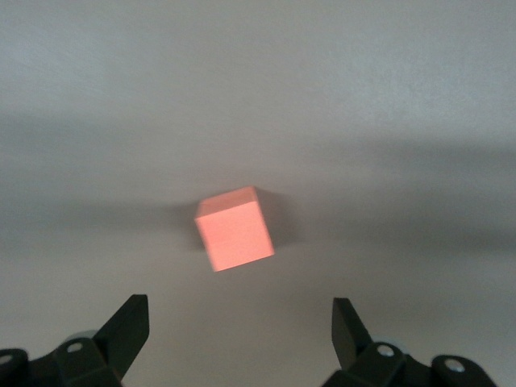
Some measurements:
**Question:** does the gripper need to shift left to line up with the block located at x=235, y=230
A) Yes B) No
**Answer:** A

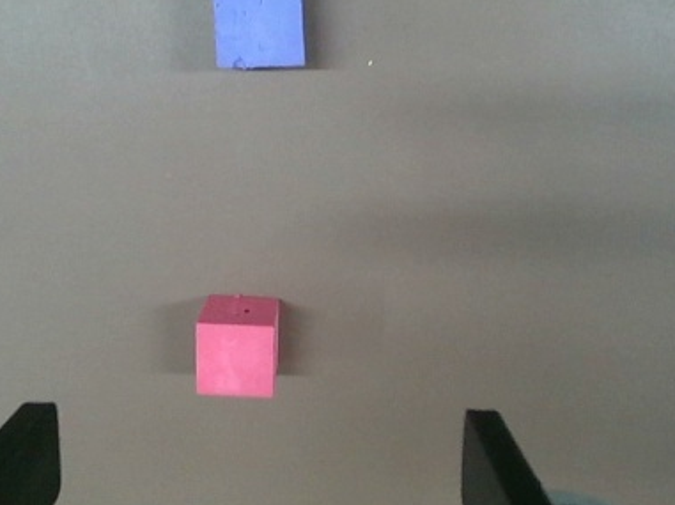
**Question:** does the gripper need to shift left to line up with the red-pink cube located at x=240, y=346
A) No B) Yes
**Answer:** B

